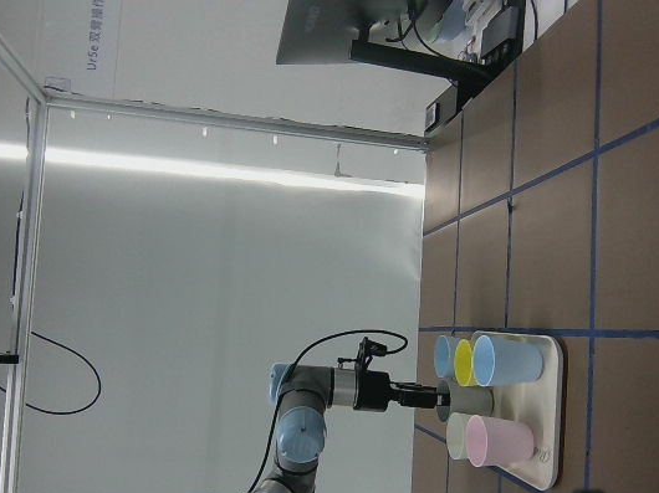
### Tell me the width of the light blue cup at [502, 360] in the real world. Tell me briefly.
Maybe 6.6 cm.

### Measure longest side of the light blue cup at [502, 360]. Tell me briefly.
I'd guess 10.1 cm.

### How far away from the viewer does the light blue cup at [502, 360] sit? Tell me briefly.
It's 83.8 cm away.

